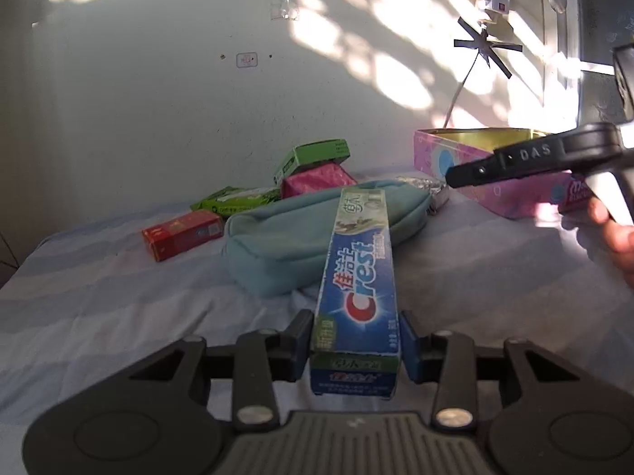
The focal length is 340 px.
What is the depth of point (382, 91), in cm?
53.9
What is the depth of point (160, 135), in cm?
41.1
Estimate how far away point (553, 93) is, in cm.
68.8
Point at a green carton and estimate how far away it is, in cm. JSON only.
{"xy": [303, 157], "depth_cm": 38.8}
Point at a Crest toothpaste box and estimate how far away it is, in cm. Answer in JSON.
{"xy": [353, 355], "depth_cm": 11.5}
